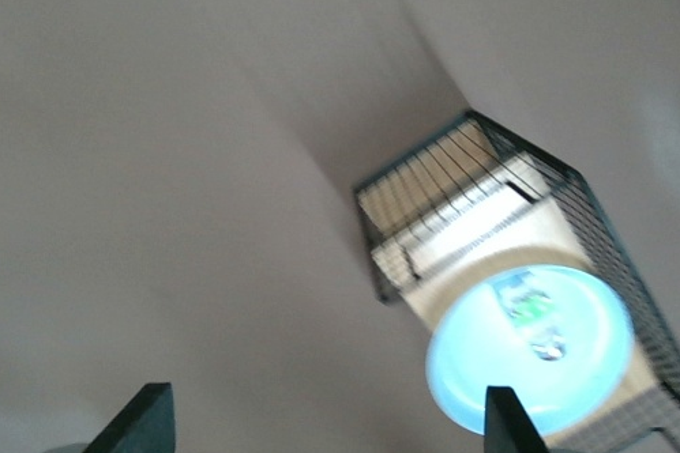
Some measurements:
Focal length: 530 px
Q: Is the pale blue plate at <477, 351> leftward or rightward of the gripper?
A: Right
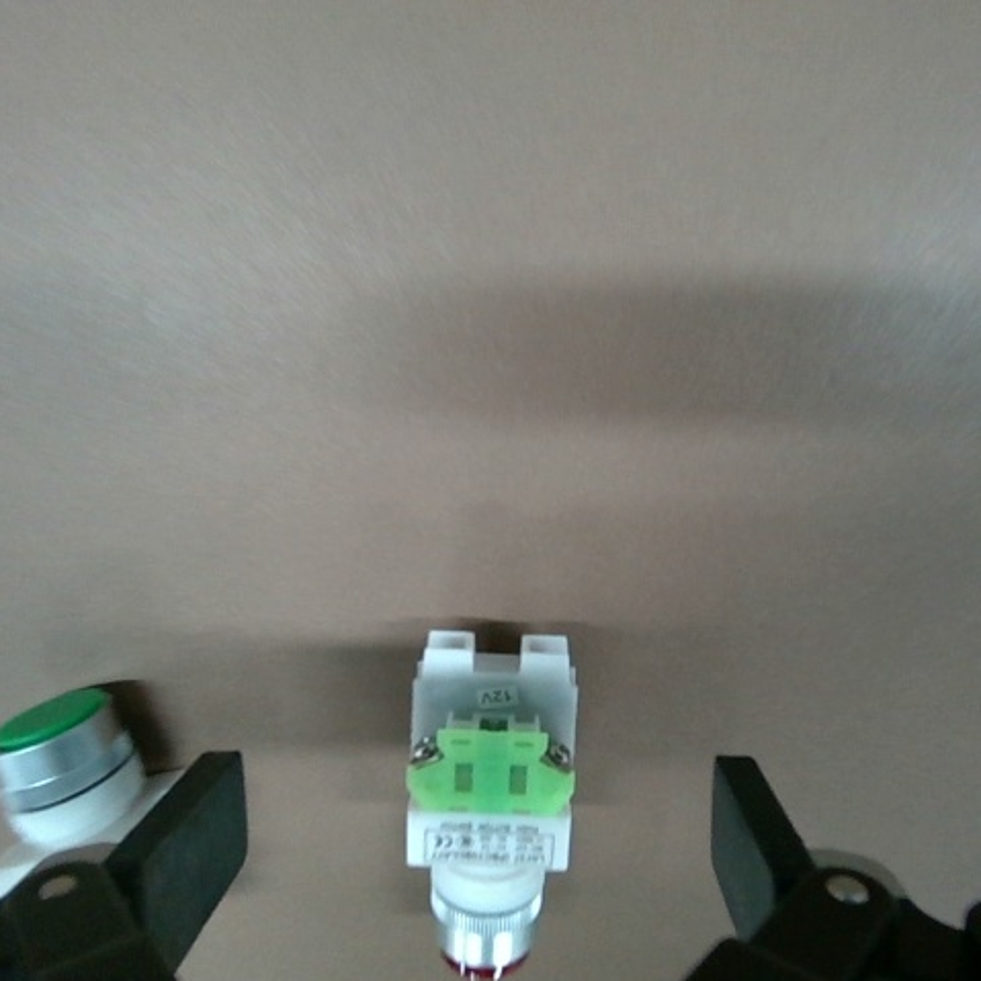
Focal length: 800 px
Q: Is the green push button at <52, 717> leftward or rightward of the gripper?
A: Left
